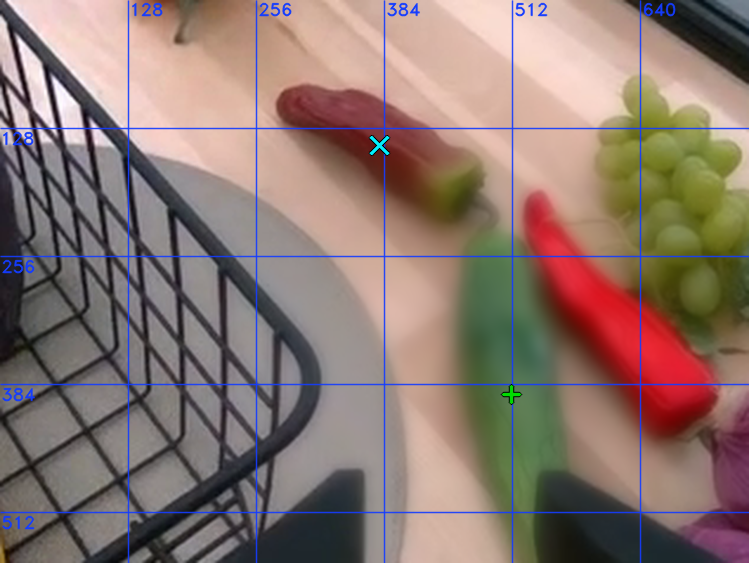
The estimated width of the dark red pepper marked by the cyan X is 3.3 centimeters.
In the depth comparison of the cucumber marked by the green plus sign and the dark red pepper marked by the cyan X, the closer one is the cucumber.
